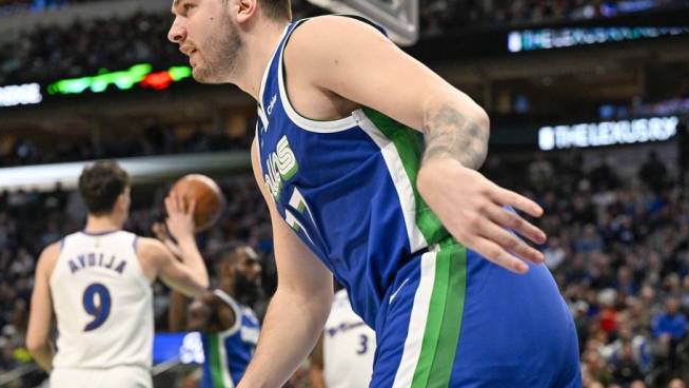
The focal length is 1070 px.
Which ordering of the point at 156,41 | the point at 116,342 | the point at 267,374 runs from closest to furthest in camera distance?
1. the point at 267,374
2. the point at 116,342
3. the point at 156,41

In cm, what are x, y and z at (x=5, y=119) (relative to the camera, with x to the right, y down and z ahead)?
(-903, -198, 2861)

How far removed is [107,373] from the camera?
5053 millimetres

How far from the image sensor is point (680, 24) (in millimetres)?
19819

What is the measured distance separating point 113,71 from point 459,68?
852 centimetres

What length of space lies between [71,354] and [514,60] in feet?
58.9

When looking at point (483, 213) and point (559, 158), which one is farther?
point (559, 158)

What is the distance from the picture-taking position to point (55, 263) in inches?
203

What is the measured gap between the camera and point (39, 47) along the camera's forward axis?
28.2 metres

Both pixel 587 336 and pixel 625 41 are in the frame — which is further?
pixel 625 41

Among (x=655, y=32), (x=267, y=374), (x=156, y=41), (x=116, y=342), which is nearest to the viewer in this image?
(x=267, y=374)

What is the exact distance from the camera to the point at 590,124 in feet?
67.0

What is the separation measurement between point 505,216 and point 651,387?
36.7 ft

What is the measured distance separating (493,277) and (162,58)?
932 inches

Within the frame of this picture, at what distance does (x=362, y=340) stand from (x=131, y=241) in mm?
1439

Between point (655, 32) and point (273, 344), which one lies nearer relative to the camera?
point (273, 344)

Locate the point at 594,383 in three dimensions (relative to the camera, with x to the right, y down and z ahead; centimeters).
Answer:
(261, 197, 1115)

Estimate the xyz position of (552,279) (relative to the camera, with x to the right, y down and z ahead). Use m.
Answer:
(0.46, 0.19, 2.36)

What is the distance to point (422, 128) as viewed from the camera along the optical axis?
2.14 m

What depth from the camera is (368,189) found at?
92.9 inches

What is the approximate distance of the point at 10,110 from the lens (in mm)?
27035

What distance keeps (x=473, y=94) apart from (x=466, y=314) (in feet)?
79.4

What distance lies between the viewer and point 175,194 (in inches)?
215
